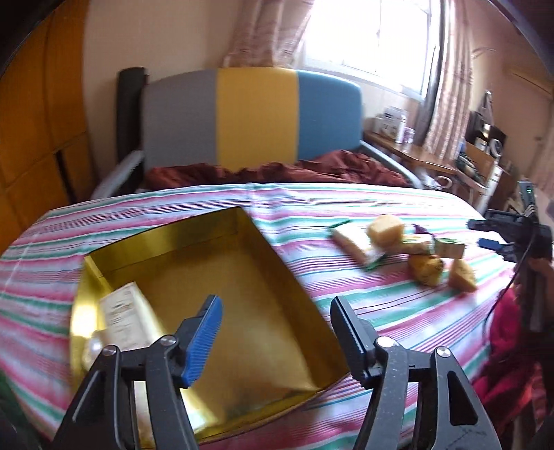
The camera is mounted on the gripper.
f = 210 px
What's the spatial distance between the surface at (381, 307) and the surface at (193, 128)?
A. 96.8cm B. 173.3cm
=> A. 96.8cm
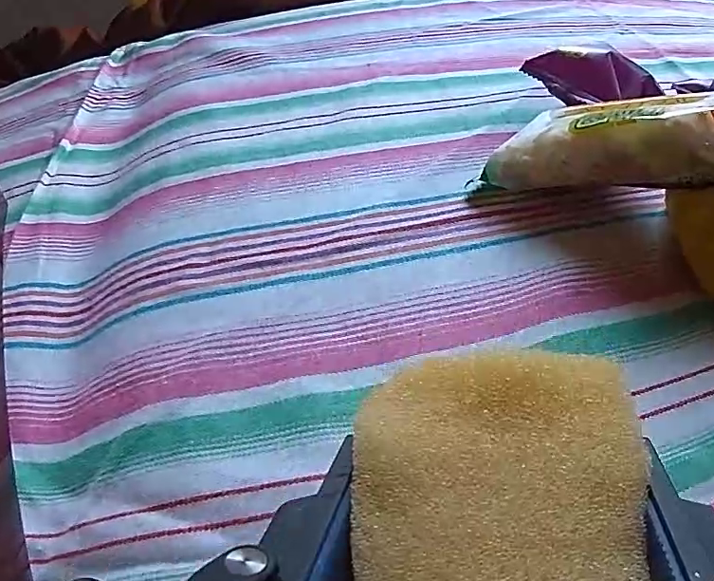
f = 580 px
What's the spatial distance between the surface at (425, 69) and the surface at (329, 126)?
A. 27.1cm B. 51.2cm C. 7.6cm D. 14.3cm
=> C. 7.6cm
